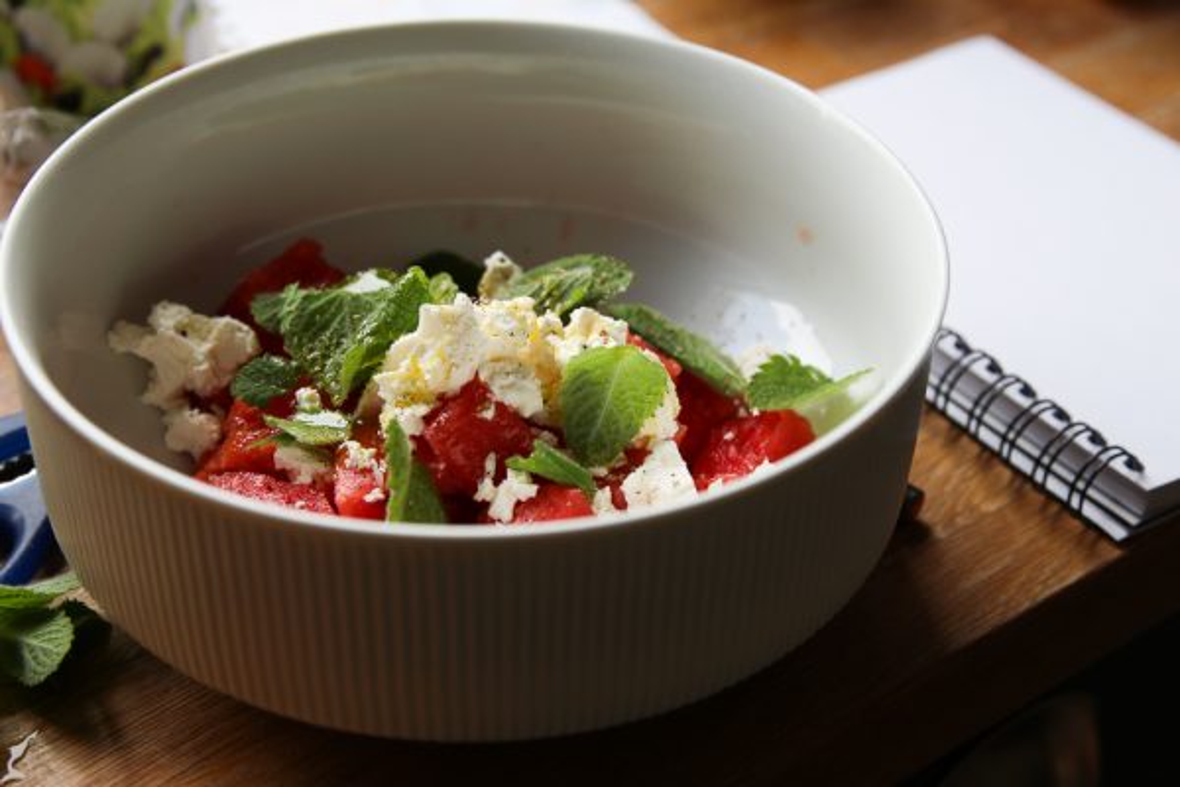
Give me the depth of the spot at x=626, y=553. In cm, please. Around 44.5cm.
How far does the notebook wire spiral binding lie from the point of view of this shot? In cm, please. The camera is 58.6cm from the notebook wire spiral binding.
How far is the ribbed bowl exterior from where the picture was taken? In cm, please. Its depth is about 44.5cm.
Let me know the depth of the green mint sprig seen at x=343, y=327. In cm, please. The green mint sprig seen at x=343, y=327 sits about 54.2cm away.
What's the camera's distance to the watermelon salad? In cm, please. I'd estimate 50.8cm.
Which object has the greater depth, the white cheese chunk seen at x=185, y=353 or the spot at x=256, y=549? The white cheese chunk seen at x=185, y=353, I'd say.
